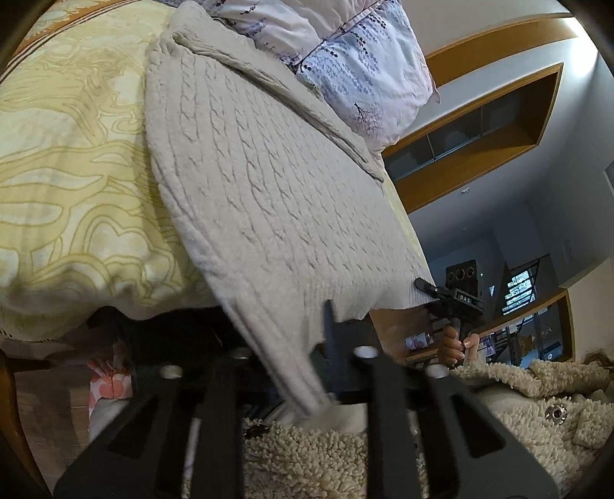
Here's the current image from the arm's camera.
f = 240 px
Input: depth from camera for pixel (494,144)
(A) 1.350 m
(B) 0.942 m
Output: (A) 1.350 m
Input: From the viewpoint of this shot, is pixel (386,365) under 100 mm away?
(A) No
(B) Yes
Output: (B) Yes
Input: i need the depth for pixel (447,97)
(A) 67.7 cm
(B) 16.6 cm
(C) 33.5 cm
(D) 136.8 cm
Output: (A) 67.7 cm
